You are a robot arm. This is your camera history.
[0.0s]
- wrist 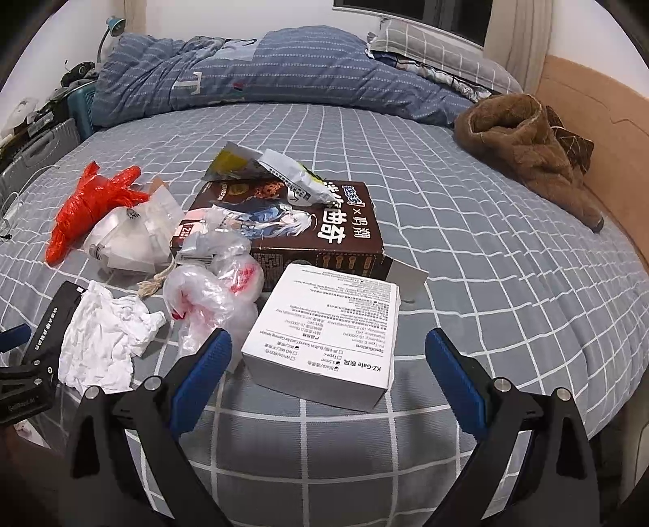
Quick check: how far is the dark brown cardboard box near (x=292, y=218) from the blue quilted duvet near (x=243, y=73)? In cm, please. 74.7 cm
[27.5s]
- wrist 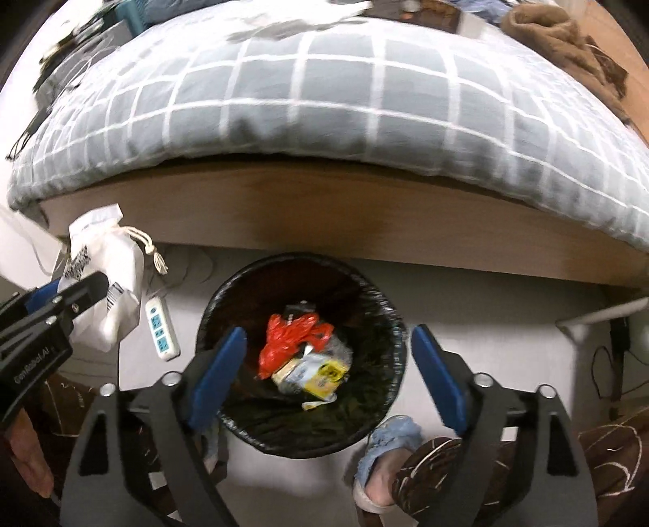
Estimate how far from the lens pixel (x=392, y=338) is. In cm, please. 30.1 cm
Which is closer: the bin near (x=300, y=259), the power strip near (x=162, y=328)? the bin
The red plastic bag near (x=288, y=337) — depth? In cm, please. 42.8 cm
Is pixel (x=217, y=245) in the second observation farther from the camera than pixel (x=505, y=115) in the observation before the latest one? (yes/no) no
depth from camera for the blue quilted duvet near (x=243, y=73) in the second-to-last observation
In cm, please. 58.2 cm
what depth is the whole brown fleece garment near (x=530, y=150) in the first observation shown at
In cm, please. 39.7 cm
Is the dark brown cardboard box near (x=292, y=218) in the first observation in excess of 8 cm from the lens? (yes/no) yes
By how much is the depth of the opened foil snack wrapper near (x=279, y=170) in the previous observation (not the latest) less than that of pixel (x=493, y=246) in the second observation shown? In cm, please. 10.3 cm
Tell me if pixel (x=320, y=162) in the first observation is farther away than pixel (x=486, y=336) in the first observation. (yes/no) yes
